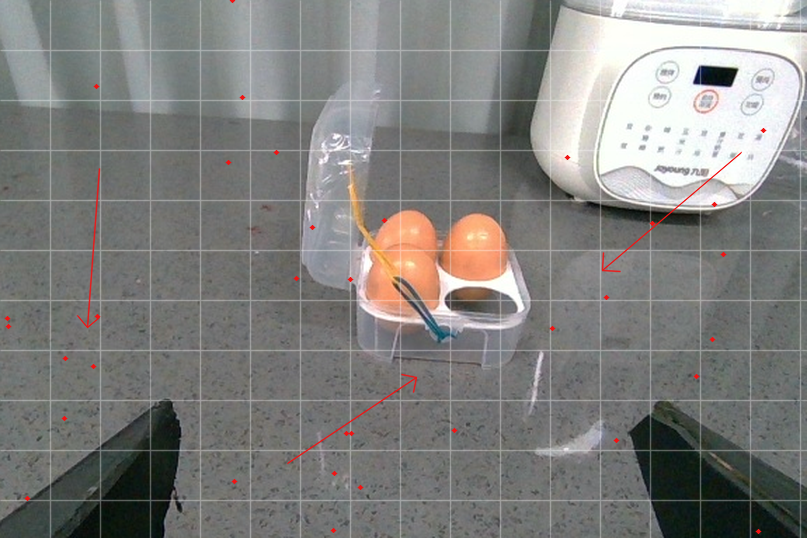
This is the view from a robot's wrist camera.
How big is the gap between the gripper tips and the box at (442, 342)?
20.9 cm
